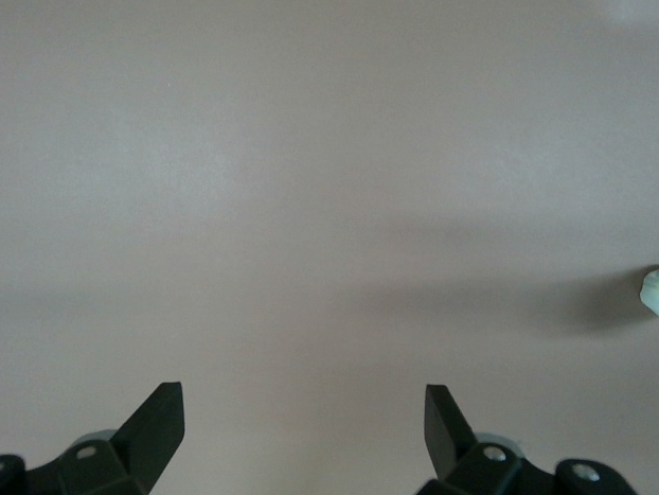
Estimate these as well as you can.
Can you estimate how far the point at (124, 315) is from the point at (48, 87) (cm)? Leave out the unit.
29.7
Find the distance between the point at (131, 465) and the camera. Report lengths in cm. Leave out the unit.
11.3
Tell me if the point at (124, 315) is beyond 40 cm from the camera. Reply YES or NO.
YES
Straight-line distance, the point at (227, 384) to the point at (131, 465) (cm)? Leave out the unit.
46.9
What's the z-distance of the point at (286, 119) from the camera (cm)? Leave out the unit.
51.4
What's the z-distance of the point at (619, 113) from the camera (cm)? Leave out the unit.
52.8
What's the range from the camera to the point at (48, 87) (cm)? Leave out the unit.
49.9
What's the z-distance of the point at (227, 384) from the camera (cm)? Leave out the unit.
55.7
